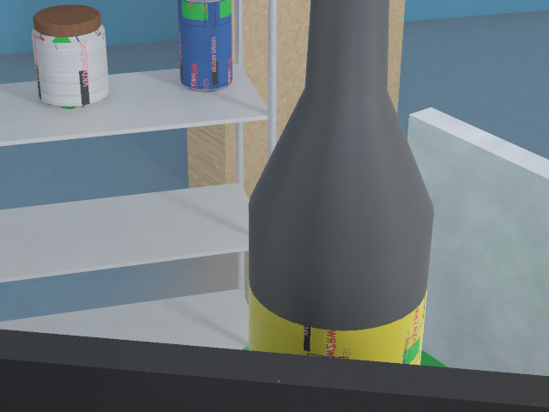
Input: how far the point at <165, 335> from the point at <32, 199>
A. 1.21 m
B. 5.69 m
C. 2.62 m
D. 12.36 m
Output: A. 1.21 m
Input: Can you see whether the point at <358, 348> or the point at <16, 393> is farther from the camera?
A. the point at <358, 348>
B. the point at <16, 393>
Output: A. the point at <358, 348>
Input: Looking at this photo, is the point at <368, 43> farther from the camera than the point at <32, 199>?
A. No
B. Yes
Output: A. No
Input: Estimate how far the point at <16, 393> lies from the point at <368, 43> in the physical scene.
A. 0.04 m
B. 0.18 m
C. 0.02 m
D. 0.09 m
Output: B. 0.18 m
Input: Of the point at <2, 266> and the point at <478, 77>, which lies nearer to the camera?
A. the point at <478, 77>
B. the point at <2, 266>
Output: B. the point at <2, 266>
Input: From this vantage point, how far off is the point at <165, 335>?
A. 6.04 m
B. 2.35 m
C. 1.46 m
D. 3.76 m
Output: C. 1.46 m
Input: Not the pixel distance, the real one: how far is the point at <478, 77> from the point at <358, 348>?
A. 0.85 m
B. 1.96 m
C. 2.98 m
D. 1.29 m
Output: C. 2.98 m
